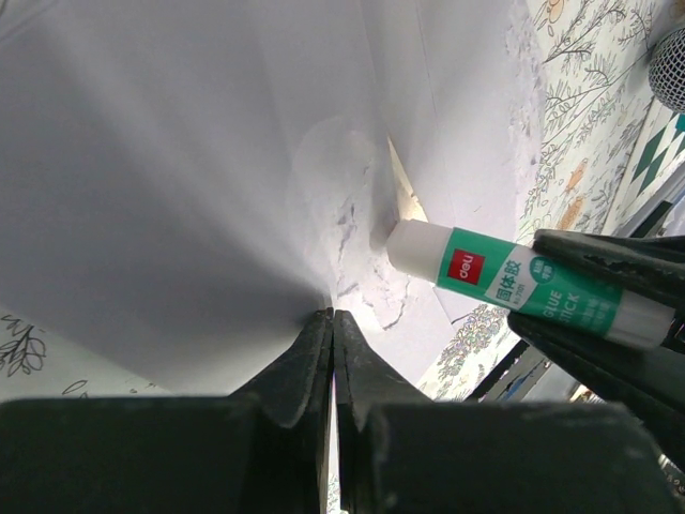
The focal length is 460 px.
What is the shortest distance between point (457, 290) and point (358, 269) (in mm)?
34

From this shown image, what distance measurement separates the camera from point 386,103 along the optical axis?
124 mm

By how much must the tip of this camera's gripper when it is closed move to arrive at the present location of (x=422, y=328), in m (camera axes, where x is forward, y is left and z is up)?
(0.066, -0.040, -0.013)

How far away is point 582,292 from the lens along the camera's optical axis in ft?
0.397

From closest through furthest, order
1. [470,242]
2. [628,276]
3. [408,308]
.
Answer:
[628,276], [470,242], [408,308]

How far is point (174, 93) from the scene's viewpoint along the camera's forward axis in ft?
0.273

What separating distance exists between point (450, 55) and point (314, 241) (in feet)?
0.218

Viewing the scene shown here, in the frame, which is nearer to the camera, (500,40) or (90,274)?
(90,274)

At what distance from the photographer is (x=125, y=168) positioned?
0.084 m

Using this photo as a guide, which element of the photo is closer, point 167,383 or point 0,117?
point 0,117

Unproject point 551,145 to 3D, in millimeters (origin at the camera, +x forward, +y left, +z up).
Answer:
(217, -99, 53)

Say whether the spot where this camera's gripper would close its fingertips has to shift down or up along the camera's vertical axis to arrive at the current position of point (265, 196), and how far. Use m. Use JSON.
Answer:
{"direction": "up", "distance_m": 0.035}

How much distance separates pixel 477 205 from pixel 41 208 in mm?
159

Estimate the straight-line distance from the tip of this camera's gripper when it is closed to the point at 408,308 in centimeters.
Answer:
5.5

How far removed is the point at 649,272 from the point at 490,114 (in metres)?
0.083

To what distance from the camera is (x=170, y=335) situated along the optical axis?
4.37 inches

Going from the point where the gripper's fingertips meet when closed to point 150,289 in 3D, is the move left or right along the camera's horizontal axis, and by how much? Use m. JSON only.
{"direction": "left", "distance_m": 0.039}

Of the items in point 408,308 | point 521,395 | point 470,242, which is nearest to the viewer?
point 470,242

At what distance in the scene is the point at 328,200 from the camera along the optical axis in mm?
127

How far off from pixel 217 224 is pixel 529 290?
0.084 m

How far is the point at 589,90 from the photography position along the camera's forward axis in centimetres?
21.7

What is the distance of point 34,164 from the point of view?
73mm

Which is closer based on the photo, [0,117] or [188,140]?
[0,117]

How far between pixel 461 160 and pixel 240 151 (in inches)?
3.74

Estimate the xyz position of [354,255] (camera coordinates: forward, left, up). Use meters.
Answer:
(0.149, -0.004, 0.001)

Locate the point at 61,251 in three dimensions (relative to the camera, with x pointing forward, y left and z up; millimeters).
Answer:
(83, 51, 1)

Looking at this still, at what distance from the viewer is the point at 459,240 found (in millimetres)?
135
